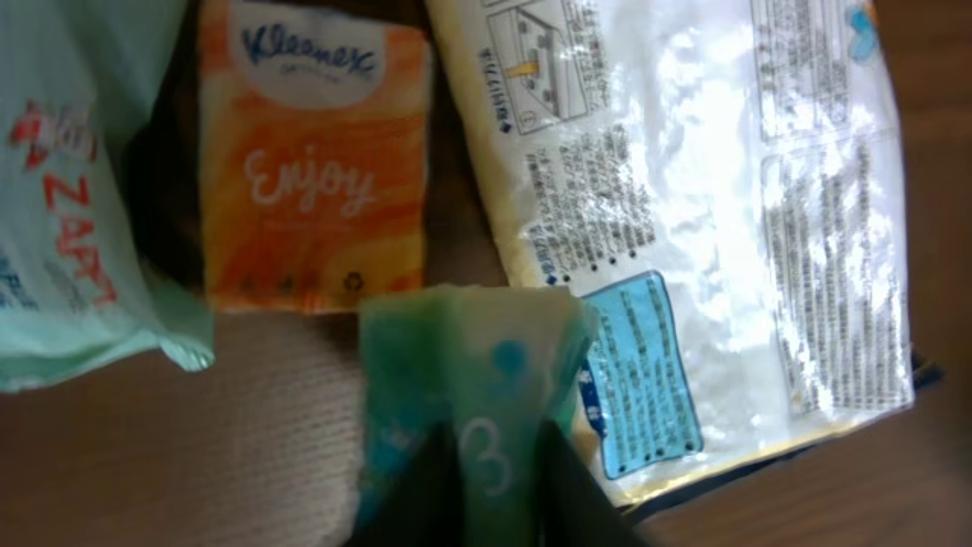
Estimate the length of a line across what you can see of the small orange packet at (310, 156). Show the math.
Real span ≈ 5.1 cm
Edges: (201, 153), (425, 161)
Apparent span = sqrt((425 - 201)^2 + (161 - 153)^2) = 224 px
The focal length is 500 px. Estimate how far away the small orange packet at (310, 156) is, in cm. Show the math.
Depth = focal length * real span / apparent span = 500 * 5.1 / 224 = 11.4 cm
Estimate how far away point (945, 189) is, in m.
0.228
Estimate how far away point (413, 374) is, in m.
0.095
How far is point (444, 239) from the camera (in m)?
0.159
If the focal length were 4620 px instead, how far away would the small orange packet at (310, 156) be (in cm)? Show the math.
Depth = focal length * real span / apparent span = 4620 * 5.1 / 224 = 105.2 cm
